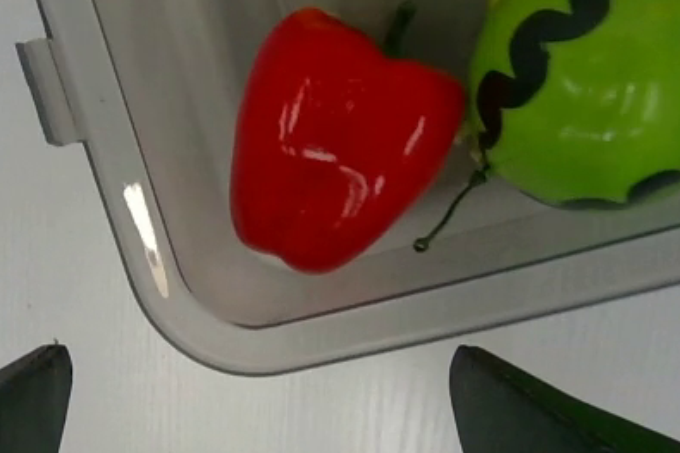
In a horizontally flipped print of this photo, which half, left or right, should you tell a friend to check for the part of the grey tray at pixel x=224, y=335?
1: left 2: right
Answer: 2
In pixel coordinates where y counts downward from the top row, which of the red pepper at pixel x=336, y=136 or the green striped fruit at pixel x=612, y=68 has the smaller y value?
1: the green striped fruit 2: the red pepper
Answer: 1
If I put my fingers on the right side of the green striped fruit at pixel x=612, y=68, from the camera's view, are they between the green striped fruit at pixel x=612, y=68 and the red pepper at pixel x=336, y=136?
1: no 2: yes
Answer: 1
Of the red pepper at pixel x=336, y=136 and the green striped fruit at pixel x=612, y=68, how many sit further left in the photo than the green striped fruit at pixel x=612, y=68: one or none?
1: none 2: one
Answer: 2
